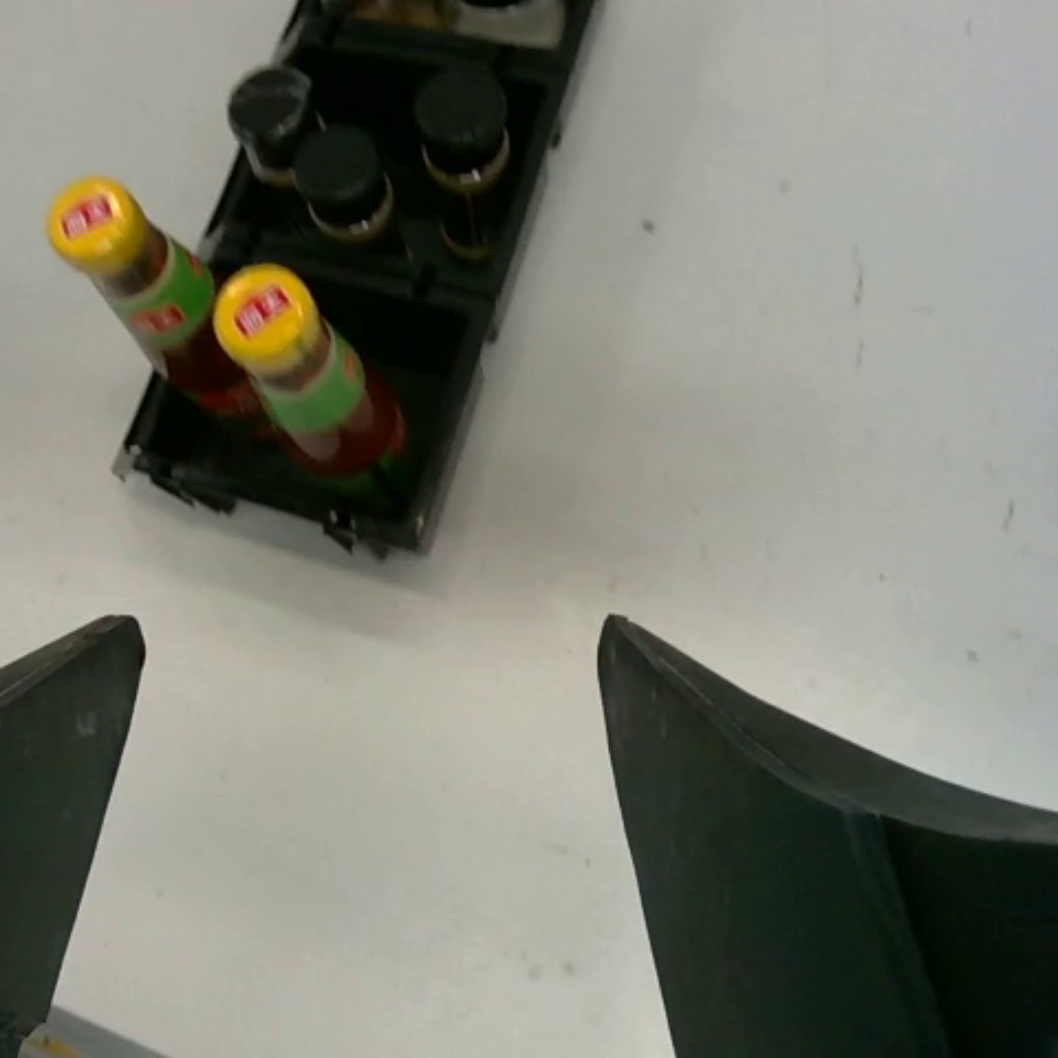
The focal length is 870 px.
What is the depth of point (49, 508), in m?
0.49
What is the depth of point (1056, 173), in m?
0.43
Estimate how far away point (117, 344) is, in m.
0.51
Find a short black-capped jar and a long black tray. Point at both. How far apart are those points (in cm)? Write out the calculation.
Short black-capped jar: at (274, 120), depth: about 39.0 cm
Long black tray: at (419, 309), depth: about 39.8 cm
Gap across the image: about 10.7 cm
Depth gap = 39.8 - 39.0 = 0.8 cm
Total distance = sqrt(gap across the image^2 + depth gap^2) = sqrt(10.7^2 + 0.8^2) = 10.7 cm
